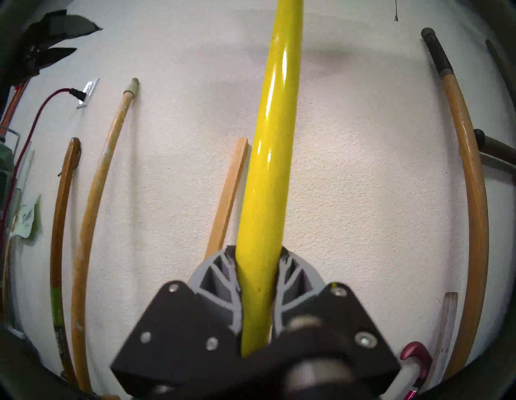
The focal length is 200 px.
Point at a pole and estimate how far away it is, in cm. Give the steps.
Location: (268, 167)
Endpoints: (247, 174), (289, 180)
Apparent span = sqrt((289 - 247)^2 + (180 - 174)^2) = 42 px
Actual span: about 2.5 cm
Distance = focal length * actual span / apparent span = 200 * 2.5 / 42 = 11.9 cm
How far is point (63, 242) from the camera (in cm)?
44.7
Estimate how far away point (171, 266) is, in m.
0.370
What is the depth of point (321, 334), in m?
0.054
